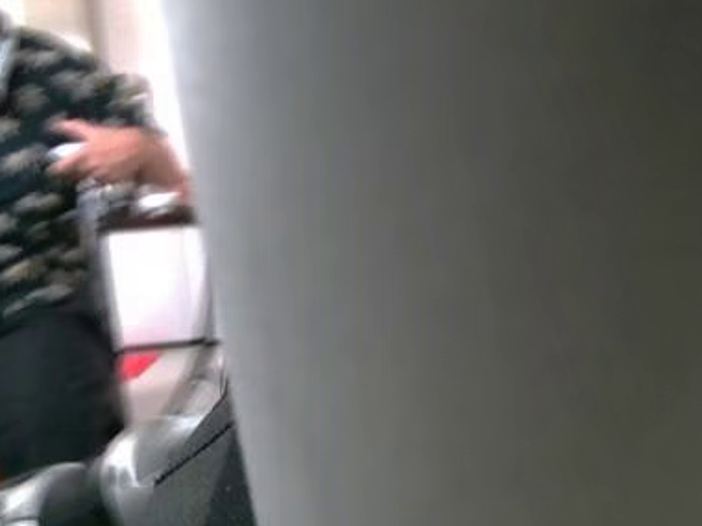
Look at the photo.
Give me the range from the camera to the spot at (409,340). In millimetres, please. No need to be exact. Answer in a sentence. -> The distance between the lens and the spot at (409,340) is 49 mm.
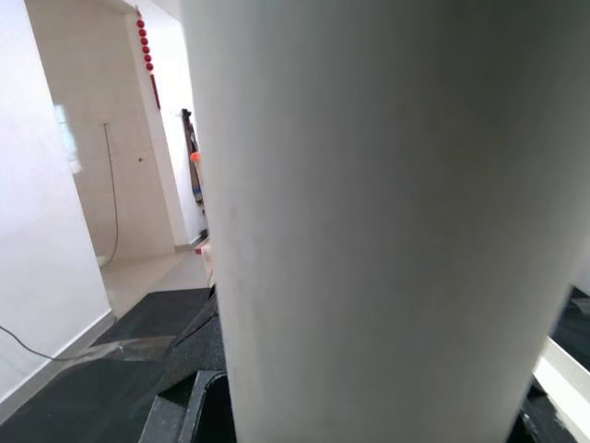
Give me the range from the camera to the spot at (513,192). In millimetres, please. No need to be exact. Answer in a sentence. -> The distance between the lens and the spot at (513,192) is 44 mm.
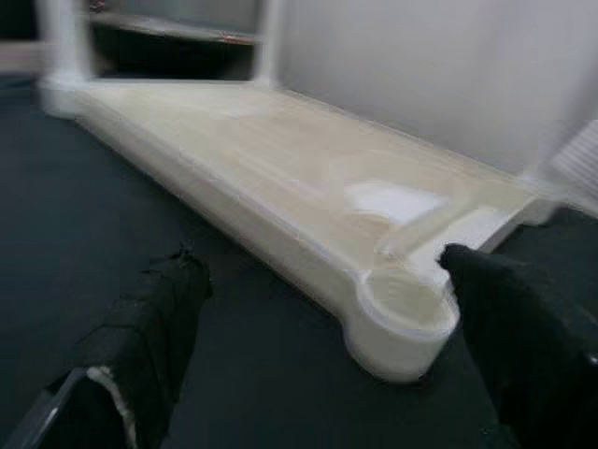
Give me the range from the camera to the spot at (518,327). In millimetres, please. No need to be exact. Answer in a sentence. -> The distance between the lens and the spot at (518,327) is 74 mm.
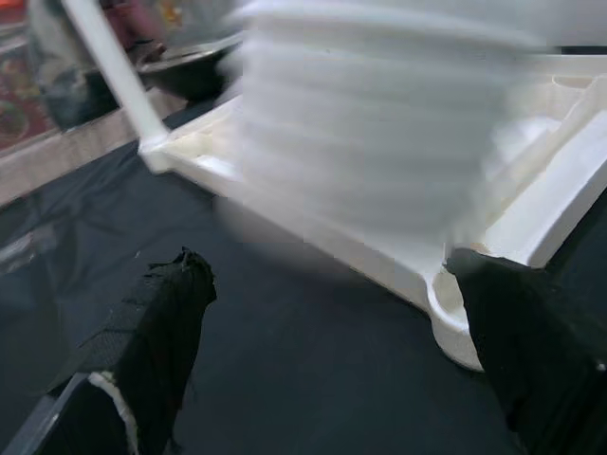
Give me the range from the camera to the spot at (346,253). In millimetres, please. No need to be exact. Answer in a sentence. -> The distance between the lens and the spot at (346,253) is 278 mm.
